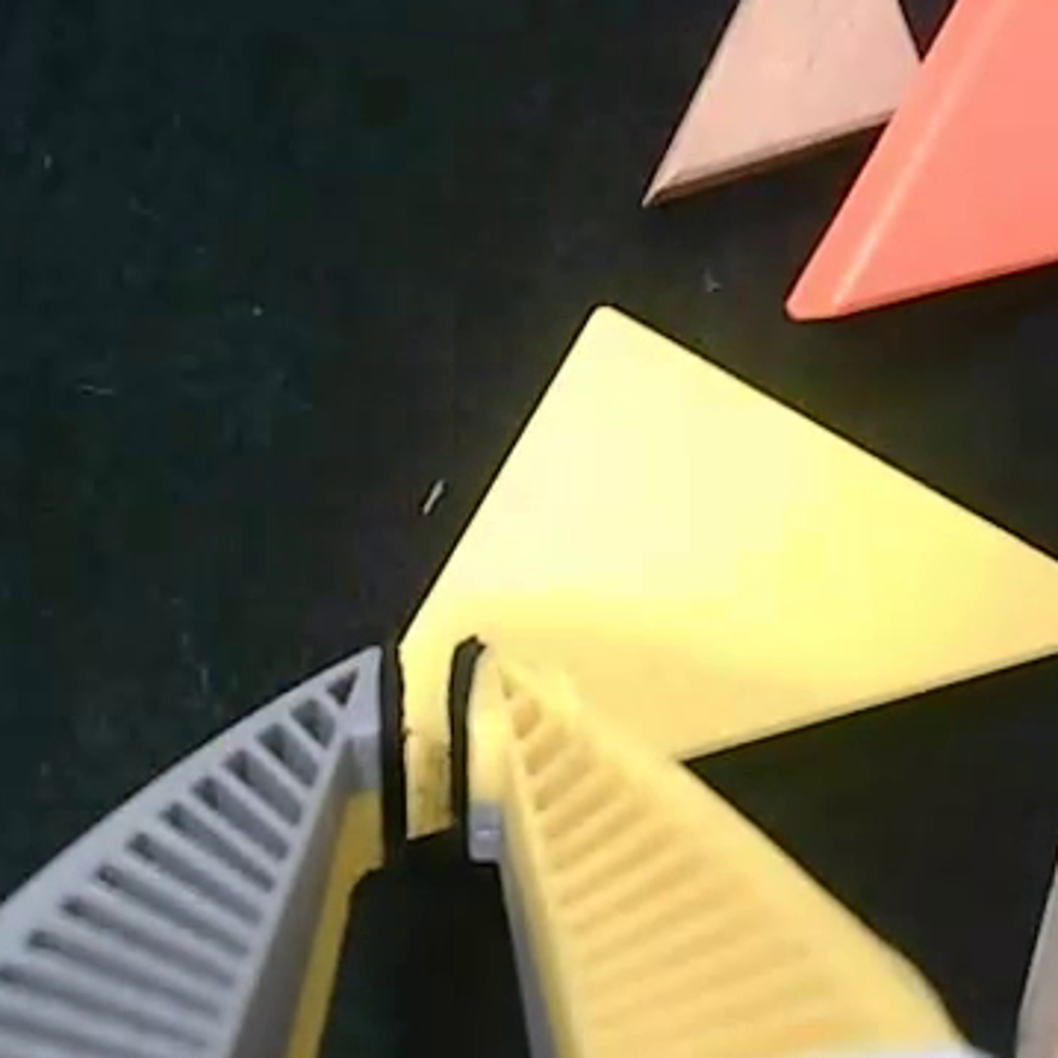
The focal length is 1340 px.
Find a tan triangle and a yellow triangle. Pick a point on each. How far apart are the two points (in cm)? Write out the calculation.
Tan triangle: at (811, 63), depth ≈ 15.0 cm
Yellow triangle: at (732, 579), depth ≈ 13.8 cm
Offset across the image ≈ 5.8 cm
Depth offset = 15.0 - 13.8 = 1.2 cm
Total distance = √(offset across the image² + depth offset²) = √(5.8² + 1.2²) = 5.9 cm
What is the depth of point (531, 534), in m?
0.140
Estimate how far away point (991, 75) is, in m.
0.144
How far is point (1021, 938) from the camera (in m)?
0.144
